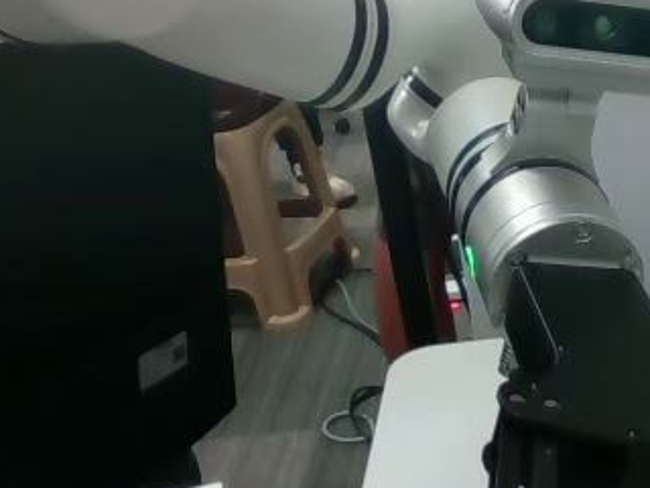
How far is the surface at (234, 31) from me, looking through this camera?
Approx. 47.5 cm

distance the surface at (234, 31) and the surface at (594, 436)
Approx. 21.3 cm

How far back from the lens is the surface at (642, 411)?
Approx. 37.1 cm

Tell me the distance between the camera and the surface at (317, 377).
Approx. 237.0 cm

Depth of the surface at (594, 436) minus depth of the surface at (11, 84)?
Approx. -40.1 cm

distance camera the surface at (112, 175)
Approx. 84.3 cm

